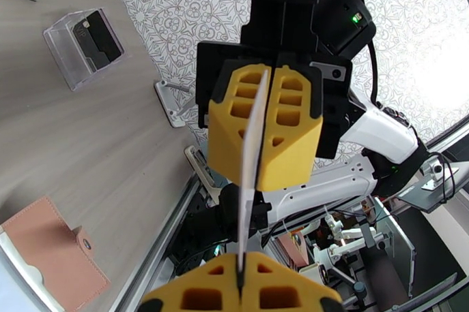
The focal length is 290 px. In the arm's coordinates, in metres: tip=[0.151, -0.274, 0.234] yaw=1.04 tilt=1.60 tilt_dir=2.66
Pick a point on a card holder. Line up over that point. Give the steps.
Card holder: pixel (30, 274)
Spot straight below the gripper: (4, 308)
Error right in the picture ≈ 0.005 m
Error up in the picture ≈ 0.048 m
Picture right, in the arm's axes = (cos(yaw), sin(yaw)) = (cos(1.04), sin(1.04)) = (0.506, 0.862)
Picture up, in the arm's axes = (-sin(yaw), cos(yaw)) = (-0.862, 0.506)
Move = error right * picture right + error up * picture up = 0.005 * (0.506, 0.862) + 0.048 * (-0.862, 0.506) = (-0.039, 0.029) m
New position = tip + move = (0.151, -0.274) + (-0.039, 0.029) = (0.112, -0.245) m
Distance to move = sqrt((-0.039)^2 + 0.029^2) = 0.049 m
Already lined up (within 0.02 m)? 0.049 >= 0.02, so no
